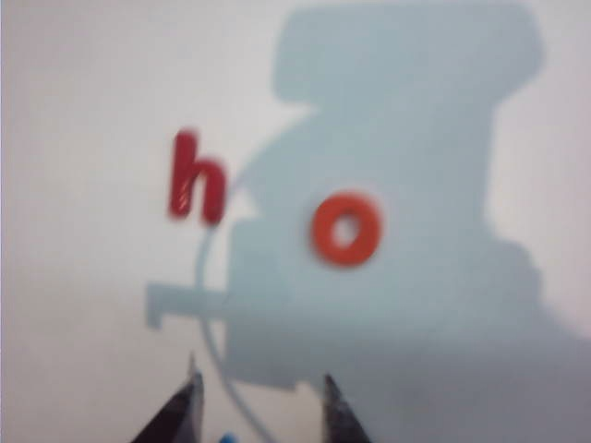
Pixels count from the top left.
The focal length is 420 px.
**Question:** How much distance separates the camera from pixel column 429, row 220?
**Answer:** 135 mm.

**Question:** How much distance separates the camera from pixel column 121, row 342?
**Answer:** 172 mm.

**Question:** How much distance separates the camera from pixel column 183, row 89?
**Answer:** 148 mm.

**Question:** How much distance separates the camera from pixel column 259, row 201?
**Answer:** 148 mm.

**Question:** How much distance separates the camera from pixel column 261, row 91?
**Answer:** 141 mm.

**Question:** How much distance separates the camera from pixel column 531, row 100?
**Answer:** 122 mm.

